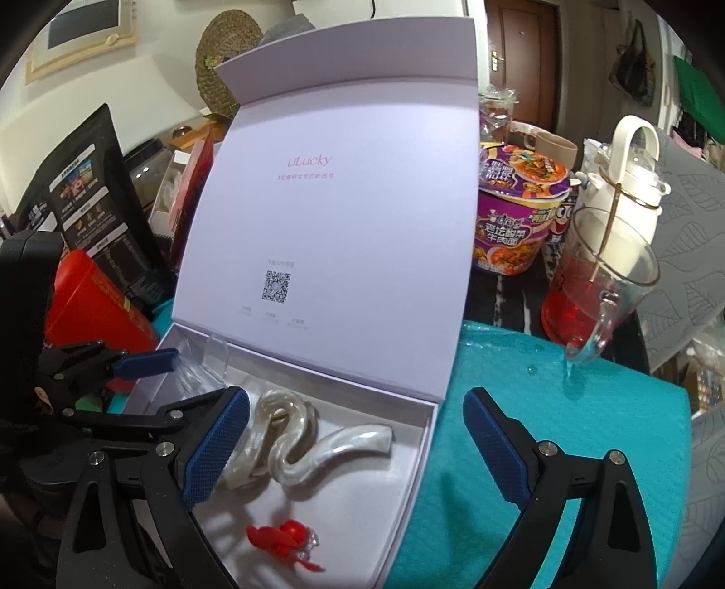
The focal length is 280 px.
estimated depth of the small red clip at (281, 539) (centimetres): 11.1
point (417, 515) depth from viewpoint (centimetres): 14.2
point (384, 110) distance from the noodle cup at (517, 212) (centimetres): 13.4
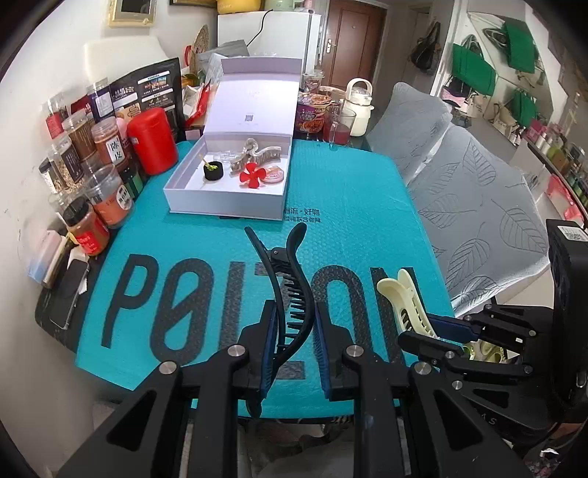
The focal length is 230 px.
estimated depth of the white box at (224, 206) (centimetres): 37.5
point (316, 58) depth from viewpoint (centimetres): 84.1
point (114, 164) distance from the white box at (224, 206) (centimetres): 27.2
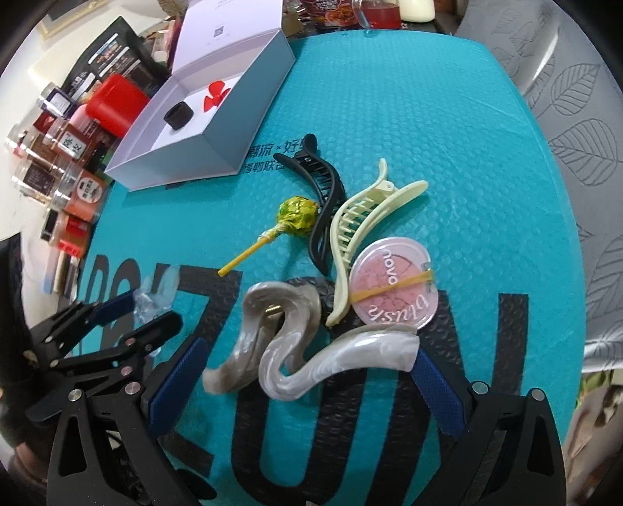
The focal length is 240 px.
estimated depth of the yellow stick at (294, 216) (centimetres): 14.2
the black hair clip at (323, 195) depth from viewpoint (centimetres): 15.0
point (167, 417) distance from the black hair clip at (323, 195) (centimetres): 14.5
